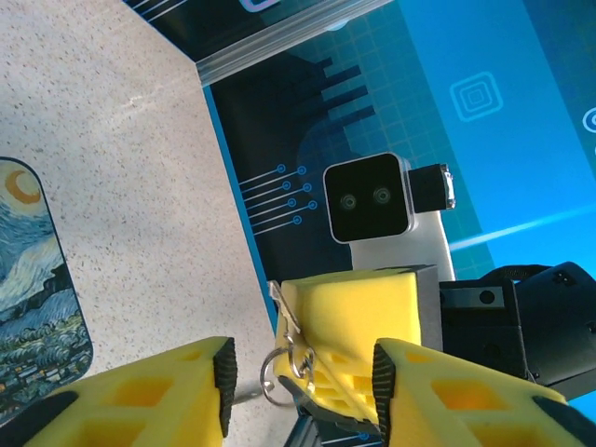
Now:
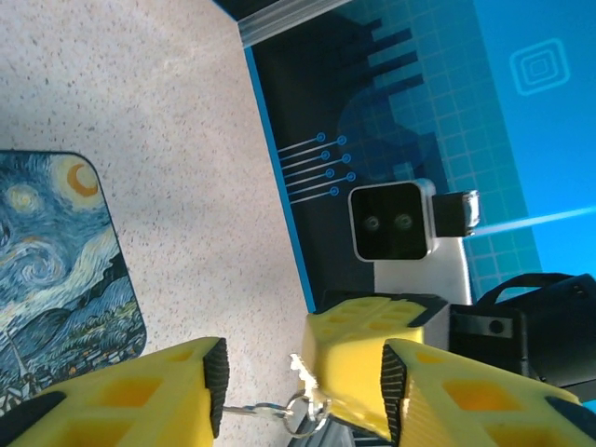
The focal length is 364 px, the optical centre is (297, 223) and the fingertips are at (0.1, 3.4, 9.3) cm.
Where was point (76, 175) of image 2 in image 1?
[16, 181]
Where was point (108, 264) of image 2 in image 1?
[50, 275]
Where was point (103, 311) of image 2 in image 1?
[42, 324]
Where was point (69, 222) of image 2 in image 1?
[5, 227]
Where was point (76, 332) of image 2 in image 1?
[8, 346]
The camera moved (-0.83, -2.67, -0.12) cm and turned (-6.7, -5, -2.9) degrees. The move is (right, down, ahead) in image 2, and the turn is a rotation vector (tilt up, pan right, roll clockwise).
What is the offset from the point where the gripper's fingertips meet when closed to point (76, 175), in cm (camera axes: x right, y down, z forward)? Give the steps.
In image 1: (16, 181)
Lens distortion: small
Without the rotation = (16, 181) rotated by (6.7, 5, 2.9) degrees = (62, 128)
Shift in y = 128 − 175 = -47 px
Pixels from centre = 128 − 223 = -95 px
Depth = (focal length × move down − pixels from centre × move ahead) / shift = (364 × (-2.67) − (-95) × (-0.12)) / (-47) = (-971.88 − 11.4) / (-47) = -983.28 / (-47) = 20.9 cm
Right of the camera ≈ -12.9 cm
Down from the camera ≈ -2.8 cm
Offset = (right, down, depth) − fingertips = (-12.9, -2.8, 20.9) − (0.1, 3.4, 9.3) = (-13.0, -6.2, 11.6) cm
If I closed now, would that point be between the fingertips? no
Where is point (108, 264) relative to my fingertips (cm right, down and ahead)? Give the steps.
In image 1: (50, 275)
Lens distortion: small
Without the rotation = (50, 275) rotated by (6.7, 5, 2.9) degrees = (94, 219)
Shift in y = 219 − 264 = -45 px
Pixels from centre = 219 − 223 = -4 px
Depth = (focal length × move down − pixels from centre × move ahead) / shift = (364 × (-2.67) − (-4) × (-0.12)) / (-45) = (-971.88 − 0.48) / (-45) = -972.36 / (-45) = 21.6 cm
Right of the camera ≈ -11.4 cm
Down from the camera ≈ 2.5 cm
Offset = (right, down, depth) − fingertips = (-11.4, 2.5, 21.6) − (0.1, 3.4, 9.3) = (-11.5, -0.9, 12.3) cm
If I closed now, would that point be between the fingertips? no
